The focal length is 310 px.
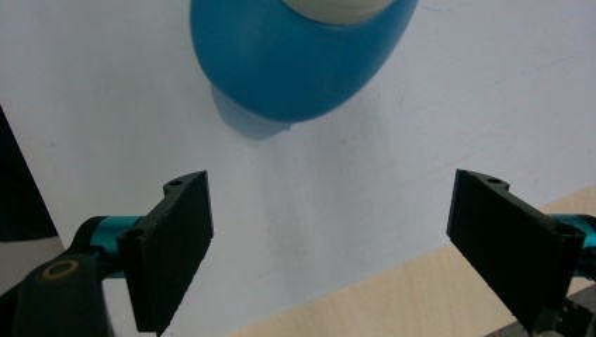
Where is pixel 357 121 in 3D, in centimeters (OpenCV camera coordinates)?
(4.8, -3.7, 24.5)

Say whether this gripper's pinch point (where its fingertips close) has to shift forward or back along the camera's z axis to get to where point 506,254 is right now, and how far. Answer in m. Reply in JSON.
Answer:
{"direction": "back", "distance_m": 0.036}

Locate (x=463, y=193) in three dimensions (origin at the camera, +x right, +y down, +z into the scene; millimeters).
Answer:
(53, 8, 97)

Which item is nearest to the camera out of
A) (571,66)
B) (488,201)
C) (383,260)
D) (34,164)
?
(488,201)

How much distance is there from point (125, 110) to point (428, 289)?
286mm

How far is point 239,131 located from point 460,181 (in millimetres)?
164

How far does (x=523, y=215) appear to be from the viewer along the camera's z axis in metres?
0.07

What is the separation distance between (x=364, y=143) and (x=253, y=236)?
11.4 centimetres

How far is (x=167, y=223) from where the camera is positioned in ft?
0.24

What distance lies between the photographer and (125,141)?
215 mm

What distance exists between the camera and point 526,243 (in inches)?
2.78

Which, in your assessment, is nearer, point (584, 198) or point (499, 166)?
point (499, 166)

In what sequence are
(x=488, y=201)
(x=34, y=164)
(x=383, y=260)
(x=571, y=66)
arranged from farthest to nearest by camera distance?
(x=571, y=66) > (x=383, y=260) > (x=34, y=164) > (x=488, y=201)

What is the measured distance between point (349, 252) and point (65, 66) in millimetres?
247

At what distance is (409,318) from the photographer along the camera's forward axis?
0.886 feet

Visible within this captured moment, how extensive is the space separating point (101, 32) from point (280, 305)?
0.24 metres

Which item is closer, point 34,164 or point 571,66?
point 34,164

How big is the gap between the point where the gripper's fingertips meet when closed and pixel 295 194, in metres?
0.13

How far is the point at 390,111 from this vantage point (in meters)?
0.25

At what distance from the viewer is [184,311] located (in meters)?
0.23

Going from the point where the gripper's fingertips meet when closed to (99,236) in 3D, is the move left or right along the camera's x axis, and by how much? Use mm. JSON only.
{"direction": "left", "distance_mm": 56}

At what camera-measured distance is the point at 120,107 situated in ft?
0.70

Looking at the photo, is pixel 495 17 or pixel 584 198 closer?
pixel 495 17

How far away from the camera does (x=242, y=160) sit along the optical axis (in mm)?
230

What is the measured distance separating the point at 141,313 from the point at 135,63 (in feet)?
0.65

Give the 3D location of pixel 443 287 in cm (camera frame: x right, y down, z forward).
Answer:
(13.2, 10.7, 27.4)

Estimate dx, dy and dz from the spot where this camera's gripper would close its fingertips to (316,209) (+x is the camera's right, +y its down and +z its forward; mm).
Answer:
(7, 27, 131)
